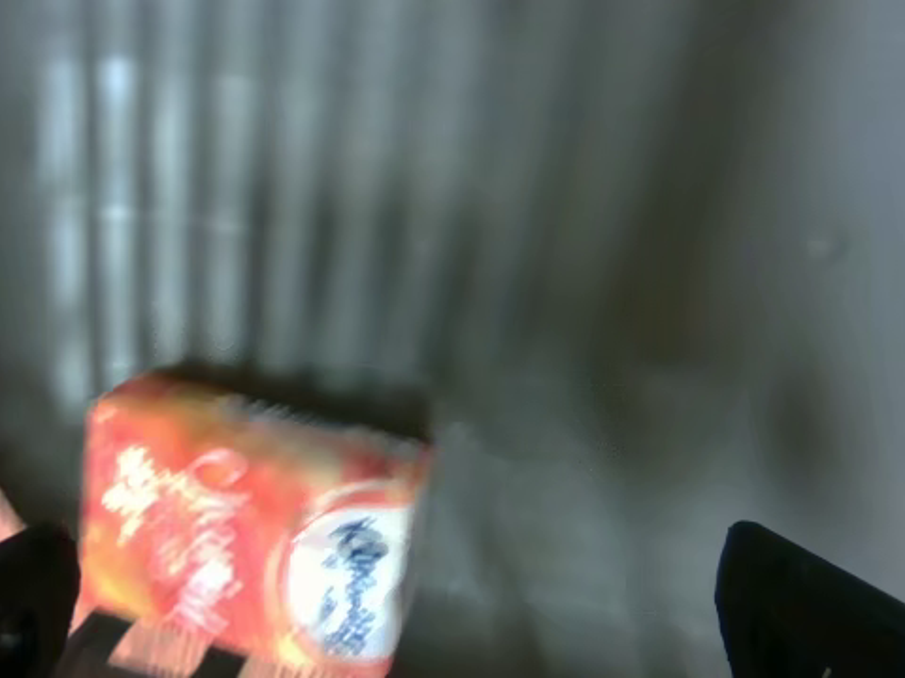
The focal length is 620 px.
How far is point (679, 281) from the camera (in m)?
0.126
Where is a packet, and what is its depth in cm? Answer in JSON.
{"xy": [253, 492], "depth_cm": 12.6}
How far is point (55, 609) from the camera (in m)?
0.088
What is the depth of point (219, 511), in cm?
12.8
